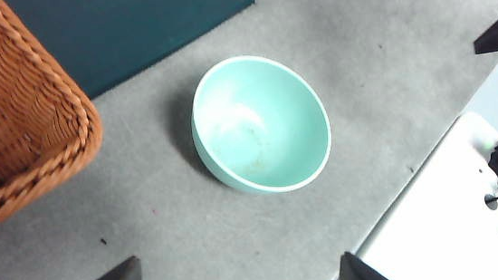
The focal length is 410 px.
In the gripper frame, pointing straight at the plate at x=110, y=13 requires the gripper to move up.
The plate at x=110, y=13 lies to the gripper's left.
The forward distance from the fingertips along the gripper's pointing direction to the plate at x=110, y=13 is 0.292 m.
